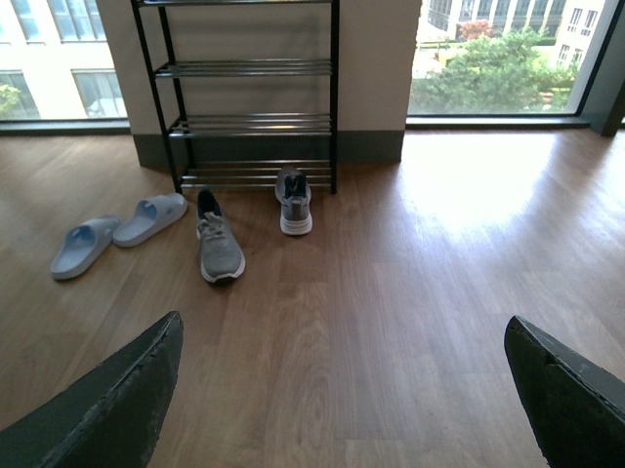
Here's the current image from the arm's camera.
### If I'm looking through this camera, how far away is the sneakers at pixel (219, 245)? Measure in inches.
37.2 in.

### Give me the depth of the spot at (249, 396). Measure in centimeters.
Estimated at 67.5 cm.

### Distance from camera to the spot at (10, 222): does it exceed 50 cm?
Yep.

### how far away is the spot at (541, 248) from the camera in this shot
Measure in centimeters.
I'd say 100.1 cm.

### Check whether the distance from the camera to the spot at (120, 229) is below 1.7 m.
Yep.

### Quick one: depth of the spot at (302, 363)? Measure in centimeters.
Close to 72.8 cm.

